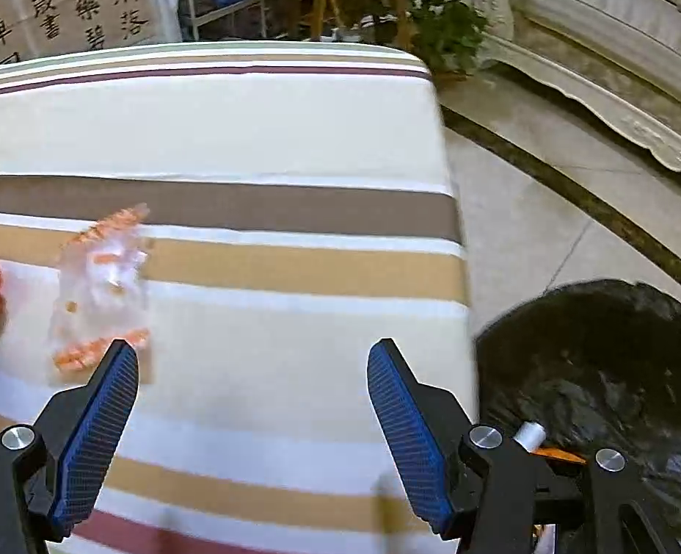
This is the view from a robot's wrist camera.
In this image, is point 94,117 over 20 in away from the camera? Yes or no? No
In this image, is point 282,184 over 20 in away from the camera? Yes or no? No
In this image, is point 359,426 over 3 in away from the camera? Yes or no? Yes
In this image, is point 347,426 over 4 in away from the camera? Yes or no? Yes
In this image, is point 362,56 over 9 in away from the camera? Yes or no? Yes
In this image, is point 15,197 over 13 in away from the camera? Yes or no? No
